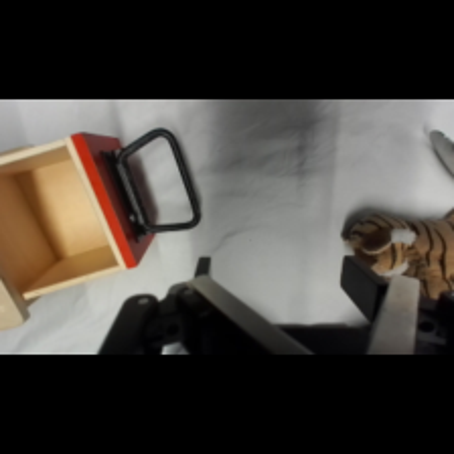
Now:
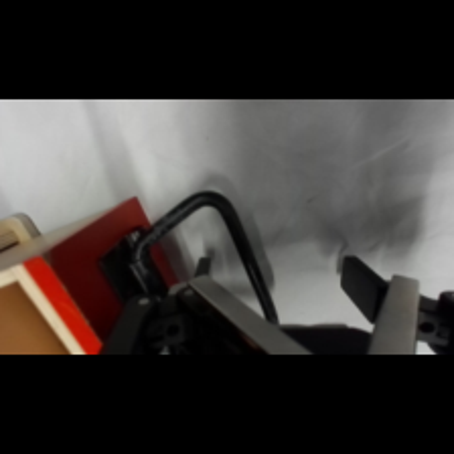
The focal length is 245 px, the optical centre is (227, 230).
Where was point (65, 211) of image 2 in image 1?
hidden
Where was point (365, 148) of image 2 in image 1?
[245, 123]
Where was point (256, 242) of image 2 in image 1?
[188, 174]
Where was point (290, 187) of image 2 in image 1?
[208, 141]
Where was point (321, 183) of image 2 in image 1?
[224, 140]
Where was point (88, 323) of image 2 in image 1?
[96, 170]
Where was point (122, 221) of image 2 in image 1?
[110, 145]
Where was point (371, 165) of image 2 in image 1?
[249, 132]
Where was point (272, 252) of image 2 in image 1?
[198, 181]
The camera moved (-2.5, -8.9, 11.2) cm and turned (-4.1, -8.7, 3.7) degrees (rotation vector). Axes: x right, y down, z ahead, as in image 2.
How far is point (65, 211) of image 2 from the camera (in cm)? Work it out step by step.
Match in image 1: hidden, so can't triangulate
Depth ~ 17.5 cm
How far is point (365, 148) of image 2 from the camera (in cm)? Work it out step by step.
Match in image 1: (245, 123)
Lens distortion: small
Without the rotation = (245, 123) rotated by (4.1, 8.7, -3.7) degrees = (276, 97)
Shift in x = 276 - 365 = -89 px
Pixels from centre = 276 - 227 = 49 px
Depth = (focal length * move right - pixels from centre * move ahead) / shift = (245 * (-2.5) - 49 * 11.2) / (-89) = (-612.5 - 548.8) / (-89) = -1161.3 / (-89) = 13.0 cm
